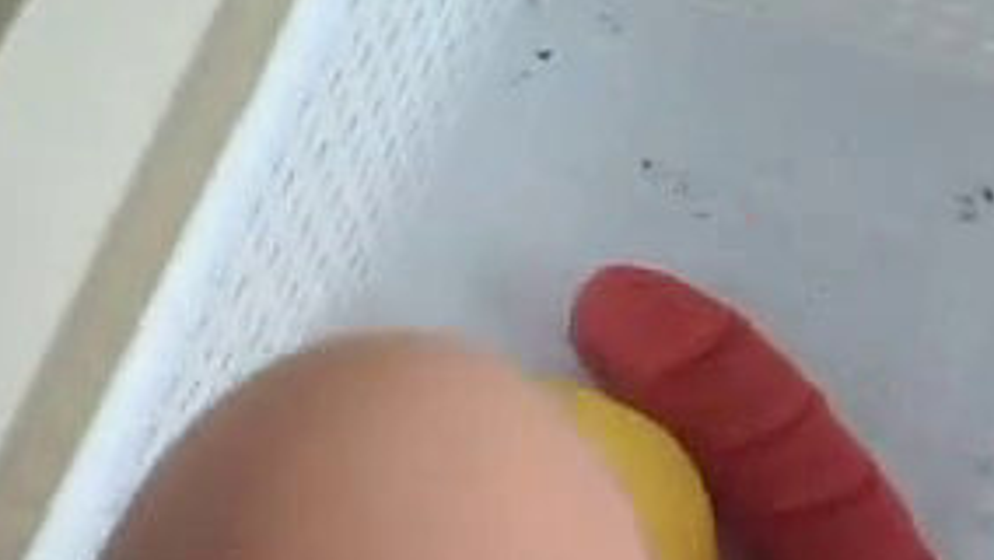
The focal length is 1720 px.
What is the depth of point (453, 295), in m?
0.34
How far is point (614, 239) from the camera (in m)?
0.34
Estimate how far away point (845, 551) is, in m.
0.28
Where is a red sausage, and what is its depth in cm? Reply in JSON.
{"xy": [824, 523], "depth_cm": 28.4}
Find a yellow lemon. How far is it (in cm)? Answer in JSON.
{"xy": [659, 467], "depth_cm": 27.6}
